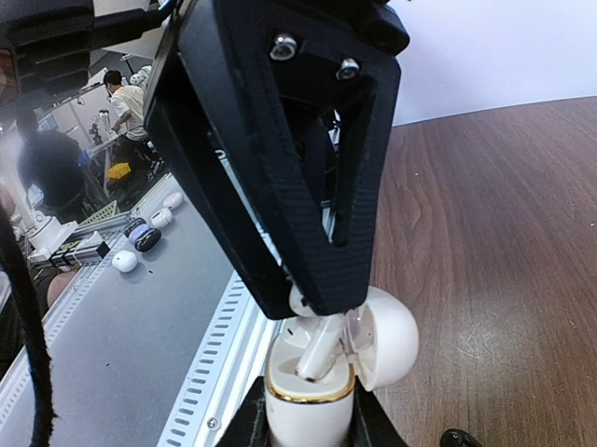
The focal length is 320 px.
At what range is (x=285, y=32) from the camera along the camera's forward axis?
0.065m

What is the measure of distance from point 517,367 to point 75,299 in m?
0.657

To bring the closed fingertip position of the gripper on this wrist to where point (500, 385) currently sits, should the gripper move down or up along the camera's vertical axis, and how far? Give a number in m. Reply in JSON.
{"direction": "down", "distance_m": 0.060}

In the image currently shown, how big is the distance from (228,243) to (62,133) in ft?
11.367

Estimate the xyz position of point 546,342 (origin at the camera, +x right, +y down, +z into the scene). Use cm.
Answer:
(18.3, 9.1, 17.7)

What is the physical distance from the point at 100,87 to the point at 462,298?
414.4 cm

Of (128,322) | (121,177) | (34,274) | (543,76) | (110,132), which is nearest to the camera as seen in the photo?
(128,322)

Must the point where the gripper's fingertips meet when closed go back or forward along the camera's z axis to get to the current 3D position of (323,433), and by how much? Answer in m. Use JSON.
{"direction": "back", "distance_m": 0.033}

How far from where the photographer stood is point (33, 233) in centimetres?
64.9

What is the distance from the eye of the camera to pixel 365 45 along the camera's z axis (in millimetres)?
82

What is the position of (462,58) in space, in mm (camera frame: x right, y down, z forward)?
(314, -322, 512)

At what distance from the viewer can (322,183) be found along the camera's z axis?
102 mm

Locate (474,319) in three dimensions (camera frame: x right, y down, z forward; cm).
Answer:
(13.9, 8.0, 22.2)

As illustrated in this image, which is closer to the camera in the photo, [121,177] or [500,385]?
[500,385]

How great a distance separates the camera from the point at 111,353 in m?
0.328

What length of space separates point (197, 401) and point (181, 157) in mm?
249

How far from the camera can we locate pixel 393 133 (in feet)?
1.830

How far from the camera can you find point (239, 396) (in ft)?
0.776

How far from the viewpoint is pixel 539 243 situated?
9.77 inches

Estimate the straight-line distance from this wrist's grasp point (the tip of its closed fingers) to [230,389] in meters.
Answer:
0.191

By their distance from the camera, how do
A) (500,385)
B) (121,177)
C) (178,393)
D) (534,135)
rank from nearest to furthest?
(500,385) → (178,393) → (534,135) → (121,177)

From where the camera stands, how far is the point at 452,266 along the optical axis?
0.274 metres

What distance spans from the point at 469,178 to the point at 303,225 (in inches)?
14.86

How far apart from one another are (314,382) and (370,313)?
0.021 metres

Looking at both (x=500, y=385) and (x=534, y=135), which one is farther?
(x=534, y=135)

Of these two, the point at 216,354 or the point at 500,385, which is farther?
the point at 216,354

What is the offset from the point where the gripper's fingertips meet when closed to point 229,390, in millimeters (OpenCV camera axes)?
(-66, 94, 153)
